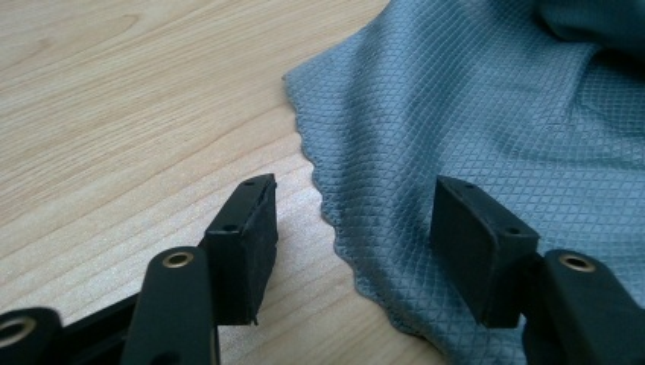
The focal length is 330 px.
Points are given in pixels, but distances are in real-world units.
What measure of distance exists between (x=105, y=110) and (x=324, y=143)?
0.093m

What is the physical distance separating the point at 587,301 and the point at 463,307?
0.031 m

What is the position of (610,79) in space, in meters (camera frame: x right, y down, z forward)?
(0.128, -0.046, 0.146)

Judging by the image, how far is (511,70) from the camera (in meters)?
0.148

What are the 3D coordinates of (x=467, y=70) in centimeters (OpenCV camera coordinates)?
(6.4, -4.9, 14.4)

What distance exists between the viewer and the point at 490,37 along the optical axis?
0.506 feet

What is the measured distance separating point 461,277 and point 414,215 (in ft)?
0.072

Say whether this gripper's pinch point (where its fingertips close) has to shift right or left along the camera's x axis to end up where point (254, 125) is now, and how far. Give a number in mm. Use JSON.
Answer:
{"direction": "left", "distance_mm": 37}

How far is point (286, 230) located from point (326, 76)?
7.2cm

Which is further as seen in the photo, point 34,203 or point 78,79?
point 78,79

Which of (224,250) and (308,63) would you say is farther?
(308,63)

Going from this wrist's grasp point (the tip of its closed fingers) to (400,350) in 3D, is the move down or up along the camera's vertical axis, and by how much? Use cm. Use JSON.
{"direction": "down", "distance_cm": 4.0}

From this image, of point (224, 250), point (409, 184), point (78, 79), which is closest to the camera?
point (224, 250)

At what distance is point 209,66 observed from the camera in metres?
0.151

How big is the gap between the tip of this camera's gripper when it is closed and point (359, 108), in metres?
0.039

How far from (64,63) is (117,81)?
0.031m

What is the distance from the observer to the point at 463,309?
0.264 feet

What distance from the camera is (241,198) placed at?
0.267 feet

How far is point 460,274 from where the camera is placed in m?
0.078

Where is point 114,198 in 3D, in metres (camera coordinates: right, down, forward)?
(-0.073, 0.005, 0.116)

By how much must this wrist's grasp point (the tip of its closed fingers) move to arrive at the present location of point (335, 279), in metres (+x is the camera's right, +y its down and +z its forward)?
(-0.006, 0.022, -0.011)

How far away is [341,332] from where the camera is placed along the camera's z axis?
0.095 metres

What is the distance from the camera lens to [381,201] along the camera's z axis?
0.094 metres

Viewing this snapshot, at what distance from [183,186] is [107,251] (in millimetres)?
31

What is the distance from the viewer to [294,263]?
0.105 meters

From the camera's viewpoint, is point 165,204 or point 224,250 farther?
point 165,204

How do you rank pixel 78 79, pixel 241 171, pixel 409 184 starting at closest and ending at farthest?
pixel 409 184 < pixel 241 171 < pixel 78 79
